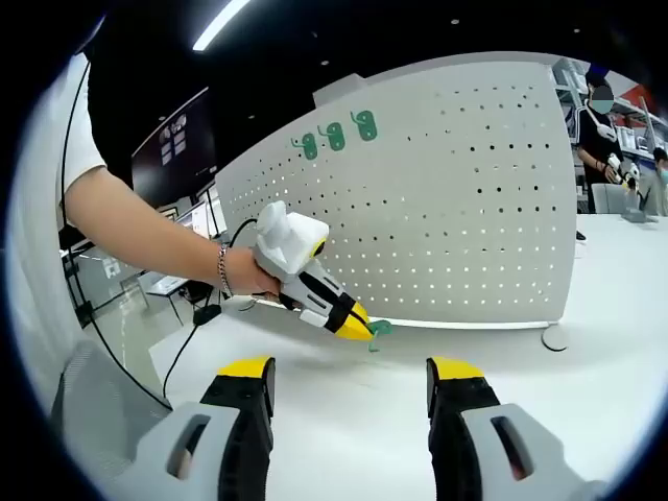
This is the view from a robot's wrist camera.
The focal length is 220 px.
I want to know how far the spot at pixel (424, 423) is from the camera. 17cm
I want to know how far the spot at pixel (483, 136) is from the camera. 20cm
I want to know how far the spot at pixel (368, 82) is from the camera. 228cm
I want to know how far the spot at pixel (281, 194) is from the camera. 39cm
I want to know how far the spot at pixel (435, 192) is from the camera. 26cm
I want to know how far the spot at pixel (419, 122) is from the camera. 23cm
